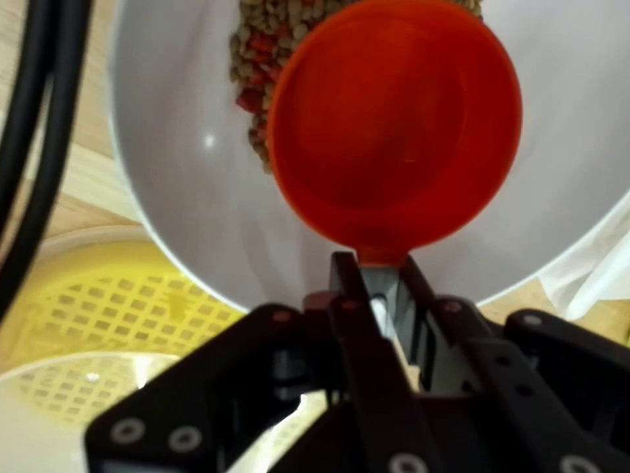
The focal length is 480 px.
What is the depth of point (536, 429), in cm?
7.7
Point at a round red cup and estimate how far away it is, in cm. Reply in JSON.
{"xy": [394, 125], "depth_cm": 18.0}
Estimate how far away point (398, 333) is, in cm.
15.1
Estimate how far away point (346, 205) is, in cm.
19.1
